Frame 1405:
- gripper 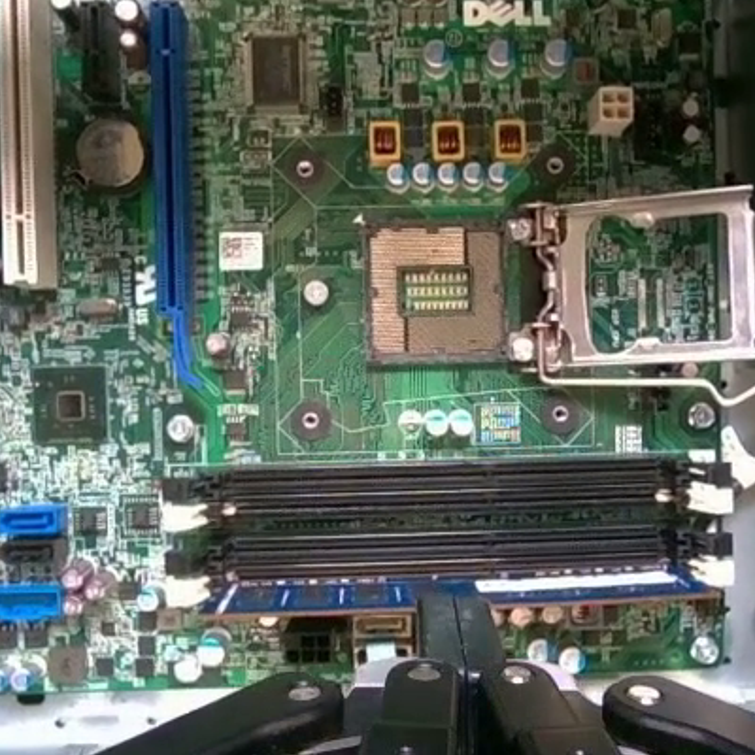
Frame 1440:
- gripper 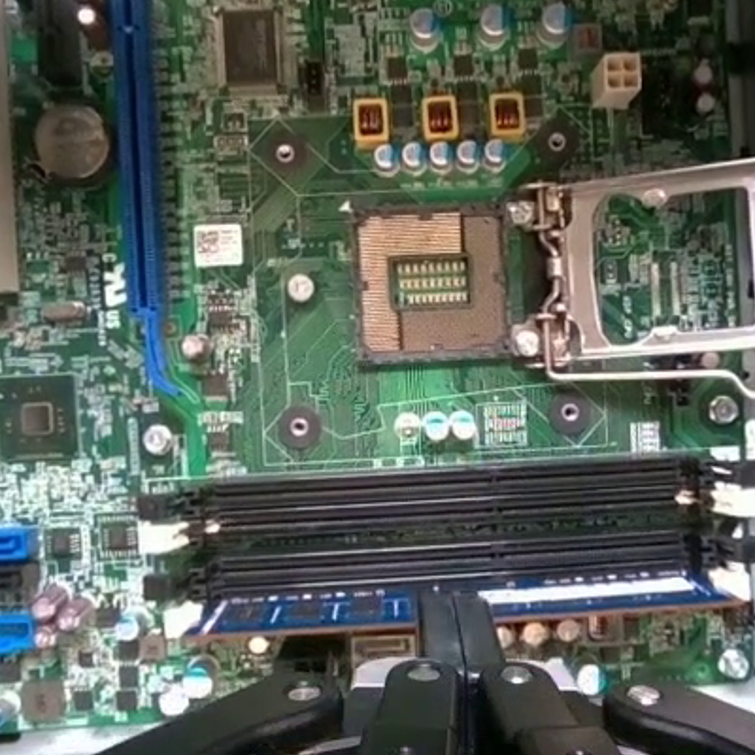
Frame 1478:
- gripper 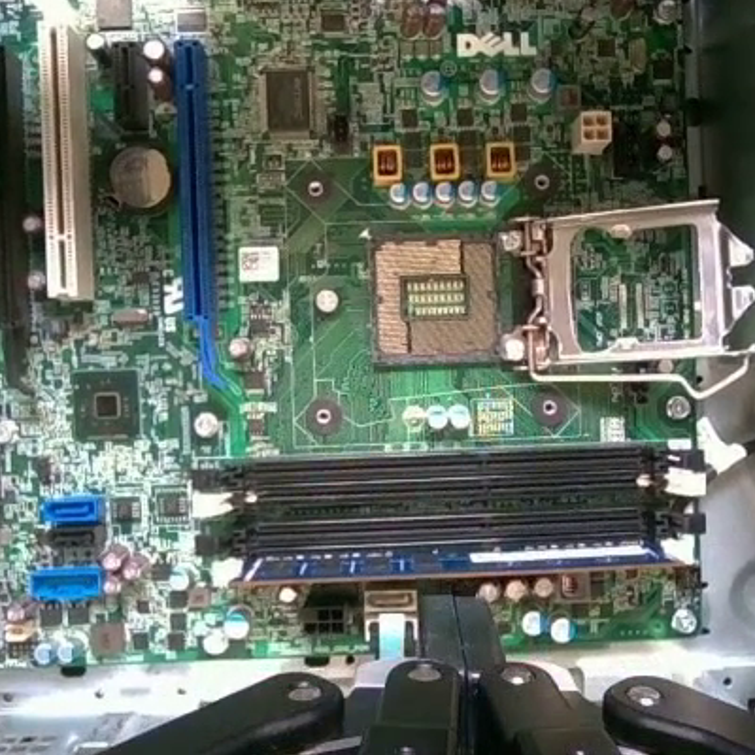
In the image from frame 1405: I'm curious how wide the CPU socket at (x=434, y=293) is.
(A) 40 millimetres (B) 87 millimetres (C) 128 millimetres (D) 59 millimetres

(A) 40 millimetres

